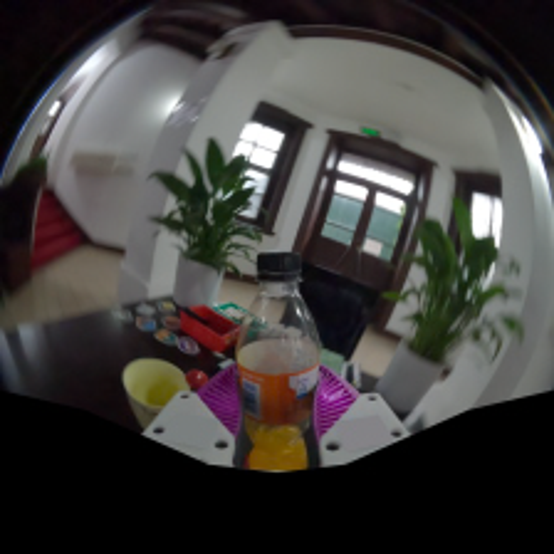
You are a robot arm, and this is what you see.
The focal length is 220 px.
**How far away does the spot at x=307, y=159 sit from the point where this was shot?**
3.08 m

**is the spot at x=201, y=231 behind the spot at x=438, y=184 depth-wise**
no

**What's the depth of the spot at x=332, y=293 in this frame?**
0.94 m

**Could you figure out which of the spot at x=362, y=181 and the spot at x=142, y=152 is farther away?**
the spot at x=362, y=181

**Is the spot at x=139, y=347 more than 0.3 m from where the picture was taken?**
yes

